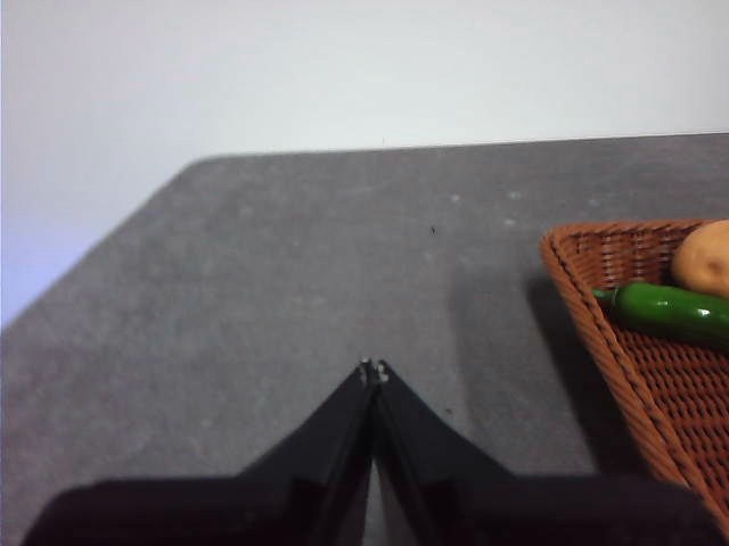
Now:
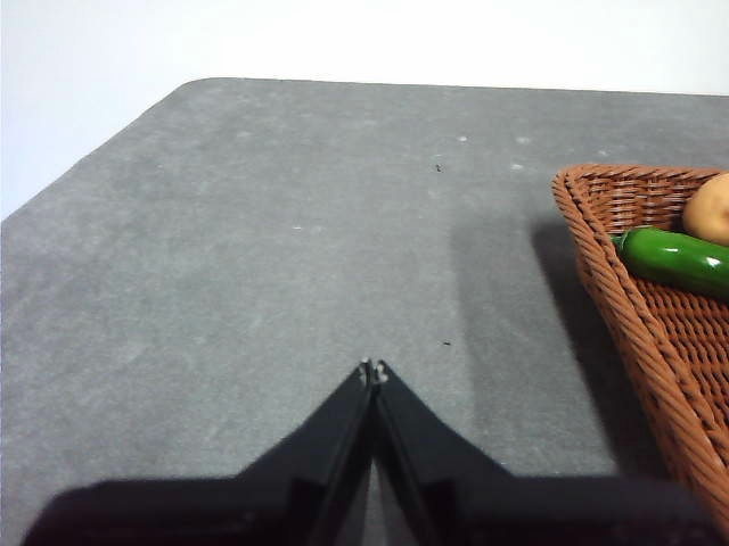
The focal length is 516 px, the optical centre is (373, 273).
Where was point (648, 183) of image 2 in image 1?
[634, 237]
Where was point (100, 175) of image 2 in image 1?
[111, 261]
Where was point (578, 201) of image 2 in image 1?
[564, 263]
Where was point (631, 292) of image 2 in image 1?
[619, 357]
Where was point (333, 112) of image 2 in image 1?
[330, 180]
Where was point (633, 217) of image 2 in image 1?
[623, 271]
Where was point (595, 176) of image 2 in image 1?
[581, 235]
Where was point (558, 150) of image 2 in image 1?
[549, 203]
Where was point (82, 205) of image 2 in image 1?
[93, 292]
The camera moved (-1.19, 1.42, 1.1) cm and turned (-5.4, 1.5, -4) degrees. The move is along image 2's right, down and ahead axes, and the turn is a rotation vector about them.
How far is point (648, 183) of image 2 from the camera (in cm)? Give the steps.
Same point in image 1: (634, 237)
Lens distortion: small
With the camera's turn undone = (634, 237) rotated by (5.4, -1.5, 4) degrees = (623, 206)
Shift in x = 623 - 648 = -25 px
Pixels from centre = 623 - 373 = 250 px
Depth = (focal length · move right - pixels from centre · move ahead) / shift = (516 · (-1.19) - 250 · 1.1) / (-25) = (-614.04 - 275) / (-25) = -889.04 / (-25) = 35.6 cm
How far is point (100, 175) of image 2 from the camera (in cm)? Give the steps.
Same point in image 1: (111, 261)
Lens distortion: small
With the camera's turn undone = (111, 261) rotated by (5.4, -1.5, 4) degrees = (95, 192)
Shift in y = 192 - 175 = 17 px
Pixels from centre = 192 - 273 = -81 px
Depth = (focal length · move down - pixels from centre · move ahead) / shift = (516 · 1.42 - (-81) · 1.1) / 17 = (732.72 - (-89.1)) / 17 = 821.82 / 17 = 48.3 cm
